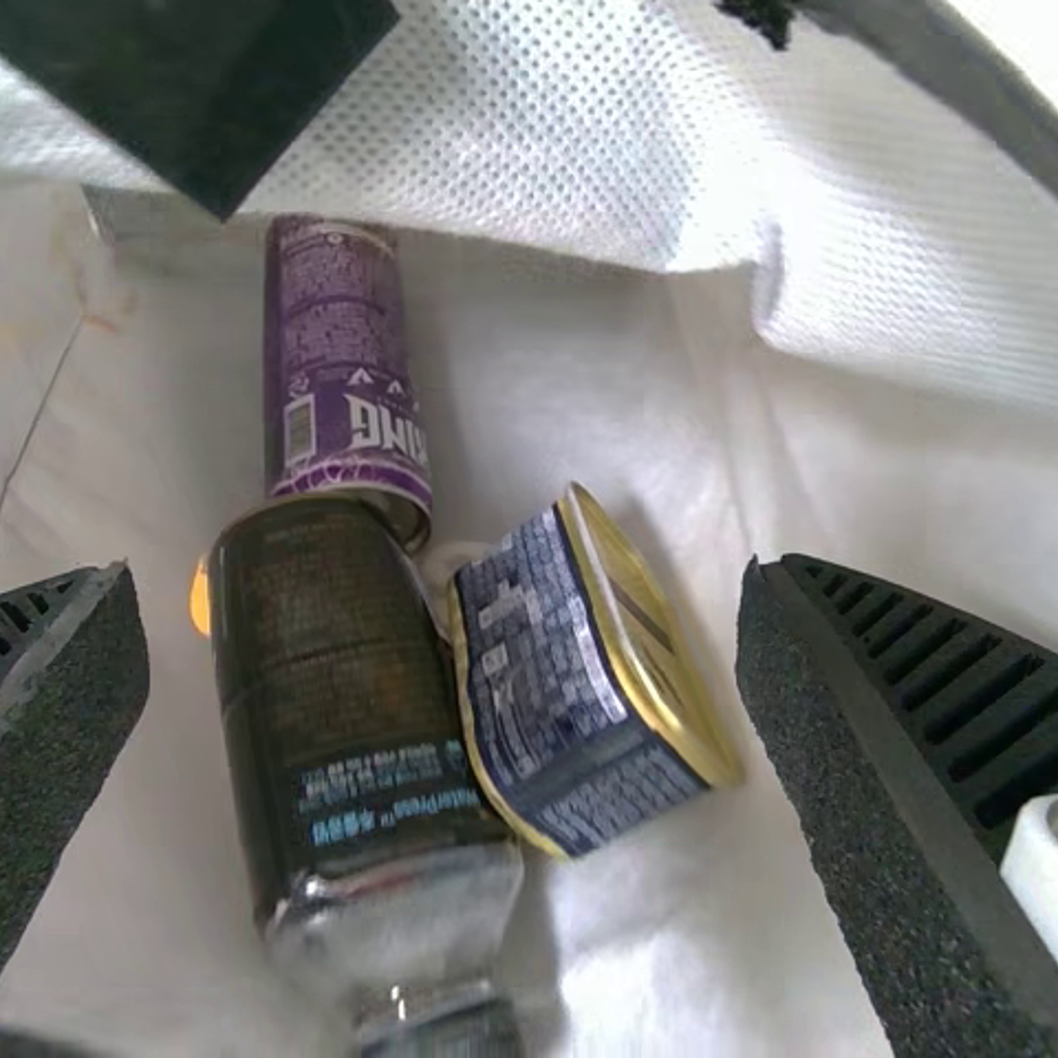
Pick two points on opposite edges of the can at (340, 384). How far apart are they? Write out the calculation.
Actual size ≈ 5.3 cm
Edge pixels: (263, 384), (411, 384)
Size in pixels = 411 − 263 = 148 px
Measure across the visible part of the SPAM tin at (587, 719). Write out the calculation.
Actual size ≈ 8.6 cm
Edge pixels: (499, 548), (641, 822)
Size in pixels = √((641 − 499)² + (822 − 548)²) = 309 px
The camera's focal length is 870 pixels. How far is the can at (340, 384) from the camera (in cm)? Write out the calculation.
Distance from the camera = focal length × actual size / size in pixels = 870 × 5.3 / 148 = 31.2 cm
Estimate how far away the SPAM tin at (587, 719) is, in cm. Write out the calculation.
Distance from the camera = focal length × actual size / size in pixels = 870 × 8.6 / 309 = 24.2 cm
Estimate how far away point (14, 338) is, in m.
0.387
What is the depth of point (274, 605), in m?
0.235
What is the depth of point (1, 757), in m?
0.079
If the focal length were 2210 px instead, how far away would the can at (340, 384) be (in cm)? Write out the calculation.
Distance from the camera = focal length × actual size / size in pixels = 2210 × 5.3 / 148 = 79.1 cm
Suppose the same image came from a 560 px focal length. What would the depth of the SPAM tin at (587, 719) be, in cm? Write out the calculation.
Distance from the camera = focal length × actual size / size in pixels = 560 × 8.6 / 309 = 15.6 cm
